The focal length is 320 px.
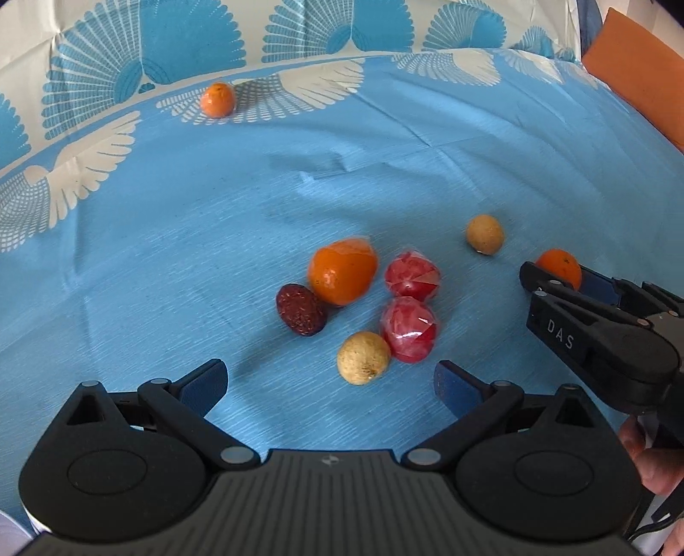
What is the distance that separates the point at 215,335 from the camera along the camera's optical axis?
0.17 m

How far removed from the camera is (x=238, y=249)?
199 mm

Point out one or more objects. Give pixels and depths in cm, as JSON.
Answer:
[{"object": "wrapped orange fruit", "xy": [343, 272], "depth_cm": 16.5}, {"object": "dark red date", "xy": [301, 309], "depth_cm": 16.5}, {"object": "small mandarin", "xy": [218, 100], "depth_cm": 27.1}, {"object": "tan longan", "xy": [364, 358], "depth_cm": 14.5}]

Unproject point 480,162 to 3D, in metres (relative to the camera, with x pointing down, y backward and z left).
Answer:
(-0.115, -0.258, -0.138)

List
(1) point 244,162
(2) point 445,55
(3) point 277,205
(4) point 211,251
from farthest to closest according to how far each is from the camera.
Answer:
1. (2) point 445,55
2. (1) point 244,162
3. (3) point 277,205
4. (4) point 211,251

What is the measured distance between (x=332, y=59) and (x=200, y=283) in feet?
1.28

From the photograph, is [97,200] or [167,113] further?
[167,113]

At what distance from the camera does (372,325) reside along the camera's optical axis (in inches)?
6.84

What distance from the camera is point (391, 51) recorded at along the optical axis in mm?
420

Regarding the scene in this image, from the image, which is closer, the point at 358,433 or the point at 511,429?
the point at 511,429

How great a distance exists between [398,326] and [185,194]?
19.1cm

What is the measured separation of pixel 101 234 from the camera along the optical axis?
0.20m

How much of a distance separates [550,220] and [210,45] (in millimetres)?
427

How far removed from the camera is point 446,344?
0.17 meters

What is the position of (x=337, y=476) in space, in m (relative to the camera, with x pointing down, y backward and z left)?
(0.037, -0.054, -0.001)

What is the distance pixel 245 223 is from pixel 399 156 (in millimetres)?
143

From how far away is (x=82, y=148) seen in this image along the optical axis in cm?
26.1

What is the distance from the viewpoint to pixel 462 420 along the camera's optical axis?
0.241 feet
